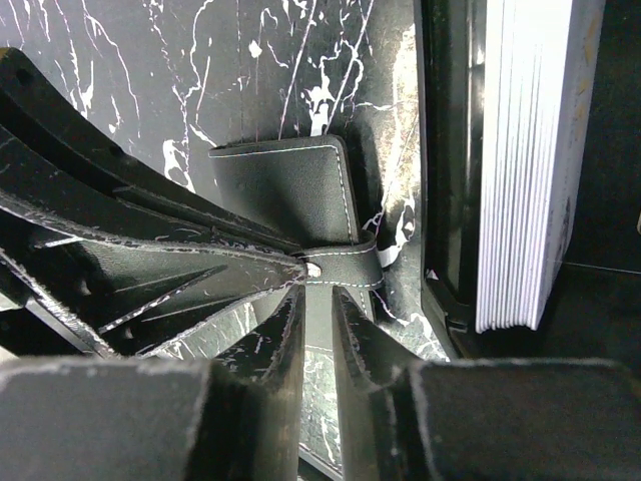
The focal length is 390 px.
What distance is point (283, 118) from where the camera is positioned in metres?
0.169

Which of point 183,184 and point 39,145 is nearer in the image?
point 39,145

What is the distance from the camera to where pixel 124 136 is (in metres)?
0.243

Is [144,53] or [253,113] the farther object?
[144,53]

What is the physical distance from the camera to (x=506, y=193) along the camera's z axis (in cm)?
7.6

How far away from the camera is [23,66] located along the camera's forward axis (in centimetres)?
11.4

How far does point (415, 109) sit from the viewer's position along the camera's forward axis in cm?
13.6

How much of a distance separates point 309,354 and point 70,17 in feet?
0.782

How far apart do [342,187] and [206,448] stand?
0.124m

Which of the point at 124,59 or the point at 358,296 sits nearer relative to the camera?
the point at 358,296

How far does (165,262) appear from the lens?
0.440ft

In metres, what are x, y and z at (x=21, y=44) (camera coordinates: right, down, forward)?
(-0.207, -0.137, 0.265)

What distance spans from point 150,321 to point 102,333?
0.020m

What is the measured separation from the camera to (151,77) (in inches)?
8.09

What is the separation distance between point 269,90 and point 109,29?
0.113 m

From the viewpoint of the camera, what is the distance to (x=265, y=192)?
0.172 meters

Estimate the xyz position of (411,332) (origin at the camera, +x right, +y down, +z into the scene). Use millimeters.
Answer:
(40, 40, 180)
